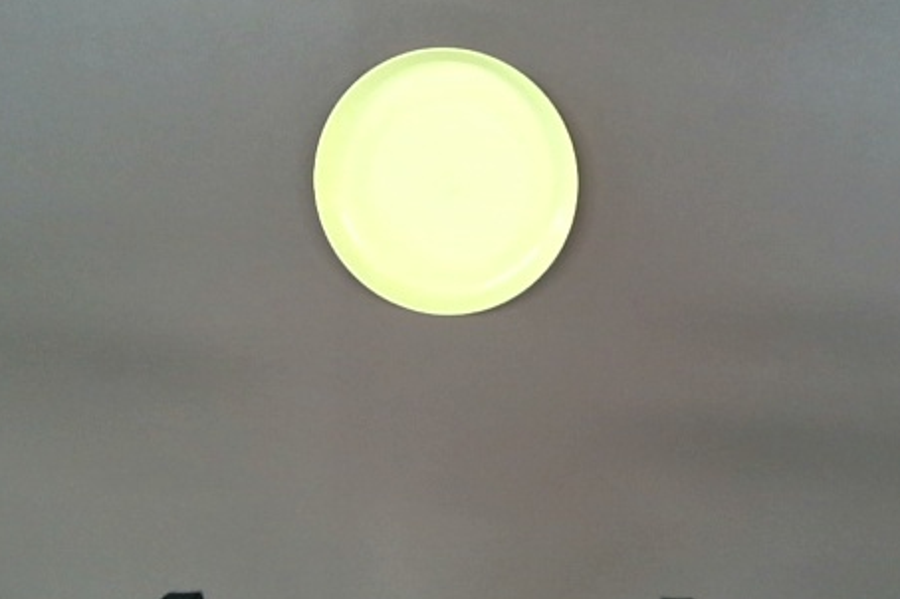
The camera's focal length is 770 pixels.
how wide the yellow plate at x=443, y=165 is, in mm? I'd estimate 184 millimeters.
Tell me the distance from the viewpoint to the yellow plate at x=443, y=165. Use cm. Estimated at 54.7 centimeters.
